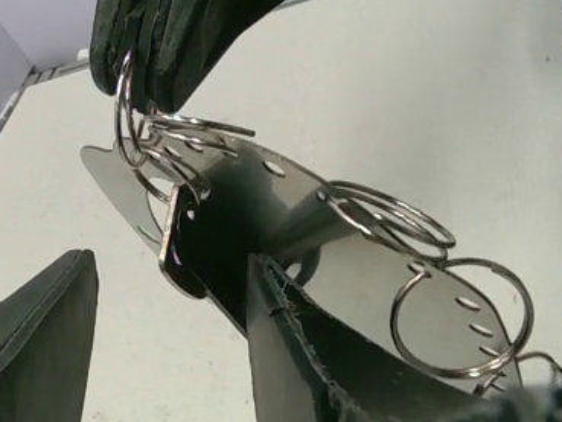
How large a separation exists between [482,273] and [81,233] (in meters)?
0.392

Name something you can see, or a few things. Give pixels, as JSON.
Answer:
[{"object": "keyring", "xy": [133, 130]}]

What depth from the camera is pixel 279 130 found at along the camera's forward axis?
2.101 feet

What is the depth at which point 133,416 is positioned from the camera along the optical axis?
1.610 ft

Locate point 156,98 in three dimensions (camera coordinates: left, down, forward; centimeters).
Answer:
(2.4, -2.2, 12.5)

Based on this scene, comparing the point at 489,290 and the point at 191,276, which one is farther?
the point at 489,290

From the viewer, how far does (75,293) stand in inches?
4.65

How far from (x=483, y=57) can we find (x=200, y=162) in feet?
1.680

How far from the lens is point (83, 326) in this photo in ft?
0.419

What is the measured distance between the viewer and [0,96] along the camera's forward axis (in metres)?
0.951

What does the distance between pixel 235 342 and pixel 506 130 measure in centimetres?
26.4

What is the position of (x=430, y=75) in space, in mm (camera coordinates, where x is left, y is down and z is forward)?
(-130, -121, 607)

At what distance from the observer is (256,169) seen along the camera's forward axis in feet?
0.470

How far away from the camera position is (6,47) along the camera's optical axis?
3.192ft

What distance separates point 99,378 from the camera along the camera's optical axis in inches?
20.73

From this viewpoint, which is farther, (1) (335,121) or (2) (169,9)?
(1) (335,121)

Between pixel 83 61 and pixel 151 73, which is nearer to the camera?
pixel 151 73

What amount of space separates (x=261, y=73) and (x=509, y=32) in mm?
247
